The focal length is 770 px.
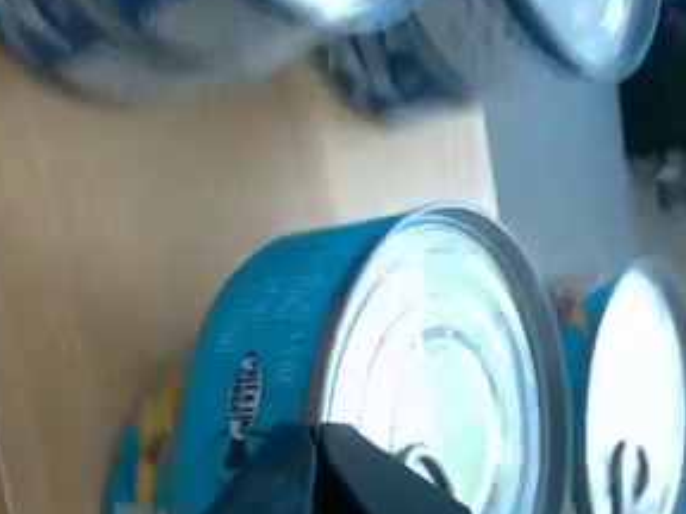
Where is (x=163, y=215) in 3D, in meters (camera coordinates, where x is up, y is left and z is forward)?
(0.010, 0.042, 0.179)

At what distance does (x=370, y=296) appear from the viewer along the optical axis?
0.124 m

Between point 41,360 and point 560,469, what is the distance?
112mm

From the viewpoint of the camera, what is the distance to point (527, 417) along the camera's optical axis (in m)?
0.162

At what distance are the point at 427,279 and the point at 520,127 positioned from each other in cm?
207.8

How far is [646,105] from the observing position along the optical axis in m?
2.606

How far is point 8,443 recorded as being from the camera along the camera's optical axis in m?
0.146

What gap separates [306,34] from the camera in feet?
0.454

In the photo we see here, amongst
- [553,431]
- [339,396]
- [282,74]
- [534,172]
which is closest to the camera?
[339,396]

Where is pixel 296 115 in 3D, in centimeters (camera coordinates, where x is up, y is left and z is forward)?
(3.8, 1.3, 21.5)

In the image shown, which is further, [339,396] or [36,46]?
[36,46]

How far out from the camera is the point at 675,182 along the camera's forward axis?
278.7cm

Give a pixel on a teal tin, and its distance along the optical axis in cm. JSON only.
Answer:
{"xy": [398, 370], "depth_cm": 13.2}

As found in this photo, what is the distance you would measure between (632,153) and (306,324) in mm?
2715

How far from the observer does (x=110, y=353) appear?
165mm

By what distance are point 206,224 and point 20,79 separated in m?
0.054

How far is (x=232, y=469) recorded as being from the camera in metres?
0.118

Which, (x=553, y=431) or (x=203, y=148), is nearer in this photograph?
(x=553, y=431)
